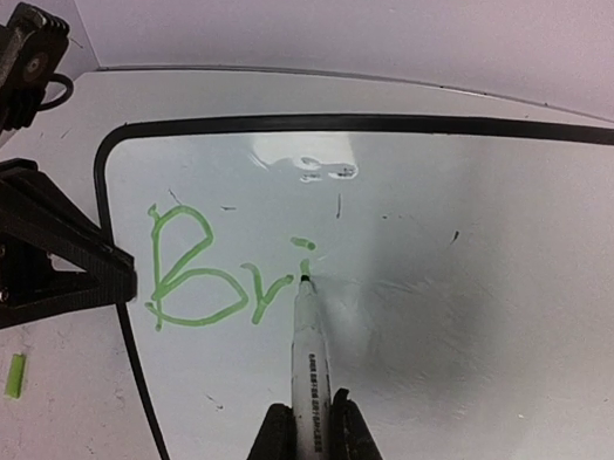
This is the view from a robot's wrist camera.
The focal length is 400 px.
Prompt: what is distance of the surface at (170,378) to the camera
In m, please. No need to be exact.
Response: 0.17 m

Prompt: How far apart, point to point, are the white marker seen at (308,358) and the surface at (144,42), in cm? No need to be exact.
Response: 77 cm

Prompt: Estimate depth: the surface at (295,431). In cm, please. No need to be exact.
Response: 8 cm

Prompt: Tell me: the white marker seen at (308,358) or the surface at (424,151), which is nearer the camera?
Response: The white marker seen at (308,358)

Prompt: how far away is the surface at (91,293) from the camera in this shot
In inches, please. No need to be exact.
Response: 6 in

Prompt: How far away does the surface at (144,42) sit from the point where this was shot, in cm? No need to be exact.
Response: 68 cm

